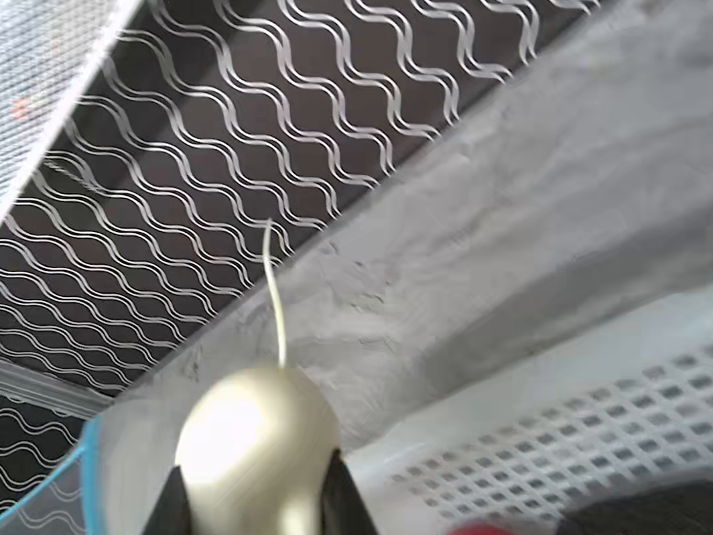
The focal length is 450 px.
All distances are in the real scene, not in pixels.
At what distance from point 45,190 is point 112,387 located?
0.423m

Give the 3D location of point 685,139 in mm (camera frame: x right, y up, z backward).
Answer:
(202, 79, -336)

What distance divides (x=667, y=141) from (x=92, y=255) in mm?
587

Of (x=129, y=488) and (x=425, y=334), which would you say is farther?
(x=129, y=488)

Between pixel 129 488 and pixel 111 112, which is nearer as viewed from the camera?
pixel 111 112

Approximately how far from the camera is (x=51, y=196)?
0.469 meters

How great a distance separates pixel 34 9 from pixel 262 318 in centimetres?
38.9

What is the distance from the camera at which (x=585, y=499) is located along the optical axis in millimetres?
266

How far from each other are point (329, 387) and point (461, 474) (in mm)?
198

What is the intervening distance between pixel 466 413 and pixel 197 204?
0.396m

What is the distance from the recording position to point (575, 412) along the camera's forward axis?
227 mm

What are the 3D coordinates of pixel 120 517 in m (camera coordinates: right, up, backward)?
(-0.318, -0.316, -0.574)

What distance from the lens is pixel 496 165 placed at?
16.47 inches

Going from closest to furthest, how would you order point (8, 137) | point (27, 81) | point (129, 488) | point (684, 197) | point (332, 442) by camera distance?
point (332, 442)
point (27, 81)
point (8, 137)
point (684, 197)
point (129, 488)

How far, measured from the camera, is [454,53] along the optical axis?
452 mm

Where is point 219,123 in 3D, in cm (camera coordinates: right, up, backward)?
(-14.7, 14.4, -45.2)

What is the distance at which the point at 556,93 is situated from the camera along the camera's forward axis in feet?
1.343

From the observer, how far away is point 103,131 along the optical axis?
42.8 centimetres

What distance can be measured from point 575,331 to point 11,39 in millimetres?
394

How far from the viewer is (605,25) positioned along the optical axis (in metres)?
0.407

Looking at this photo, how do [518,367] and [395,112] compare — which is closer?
[518,367]

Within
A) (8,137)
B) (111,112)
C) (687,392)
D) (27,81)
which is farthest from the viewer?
(111,112)

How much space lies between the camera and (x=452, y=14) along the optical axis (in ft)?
1.397
